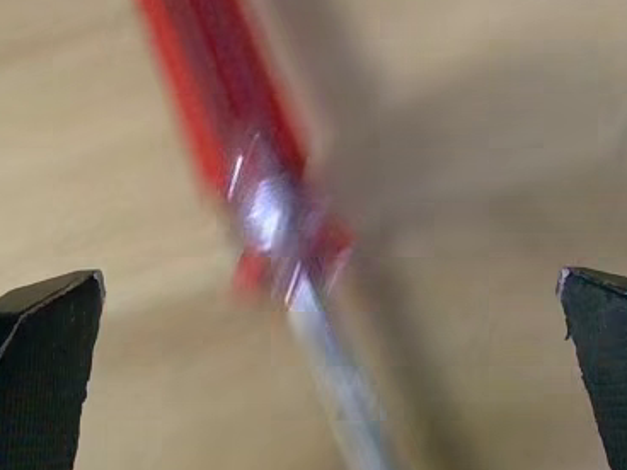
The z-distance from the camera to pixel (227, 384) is 5.2 in.
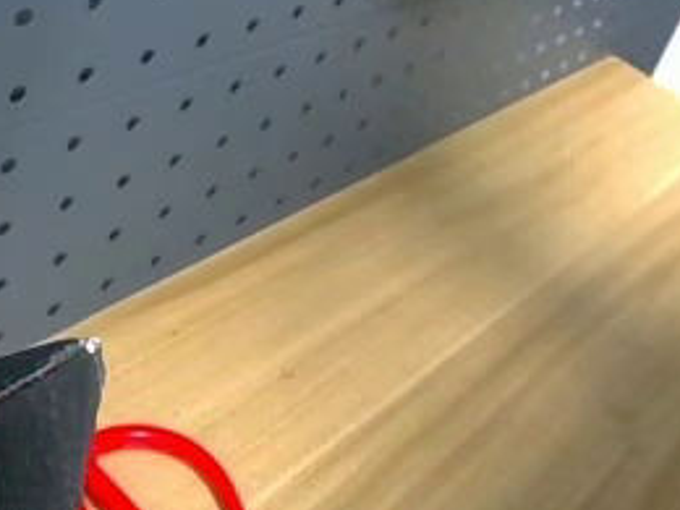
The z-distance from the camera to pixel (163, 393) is 14.3 in.
